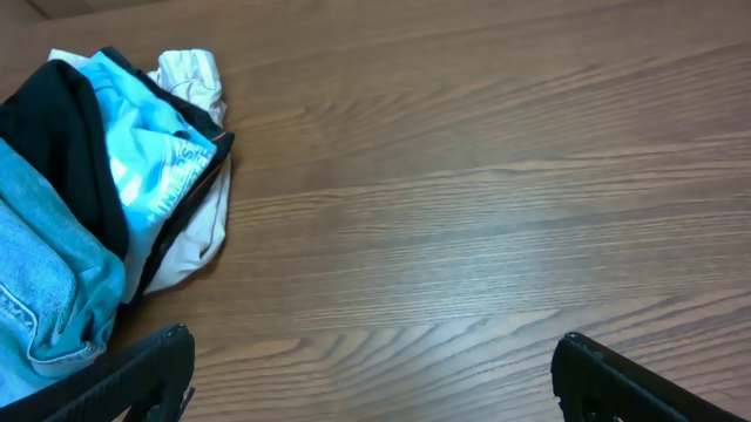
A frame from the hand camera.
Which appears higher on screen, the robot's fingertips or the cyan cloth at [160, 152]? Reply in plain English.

In the frame, the cyan cloth at [160, 152] appears higher than the robot's fingertips.

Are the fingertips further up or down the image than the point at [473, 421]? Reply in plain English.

The fingertips are further up in the image.

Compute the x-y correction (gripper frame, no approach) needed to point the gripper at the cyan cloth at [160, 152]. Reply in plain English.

The alignment correction needed for the cyan cloth at [160, 152] in the gripper frame is 197 mm to the left and 31 mm down.

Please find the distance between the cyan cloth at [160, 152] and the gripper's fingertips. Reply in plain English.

The gap from the gripper tips to the cyan cloth at [160, 152] is around 328 mm.

